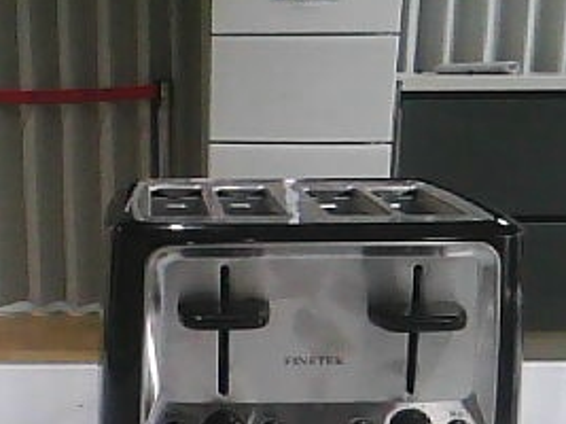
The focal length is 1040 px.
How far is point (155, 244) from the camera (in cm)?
61.6
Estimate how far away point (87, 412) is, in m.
0.823
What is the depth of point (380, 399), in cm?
64.4
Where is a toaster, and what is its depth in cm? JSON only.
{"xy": [316, 331], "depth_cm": 62.9}
